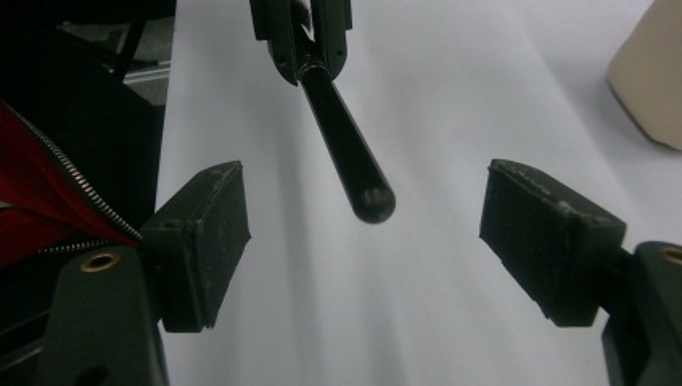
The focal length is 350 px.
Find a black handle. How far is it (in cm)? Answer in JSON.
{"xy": [370, 195], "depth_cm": 9.0}
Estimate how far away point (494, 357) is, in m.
0.163
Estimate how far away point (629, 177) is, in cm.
20.7
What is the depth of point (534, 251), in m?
0.084
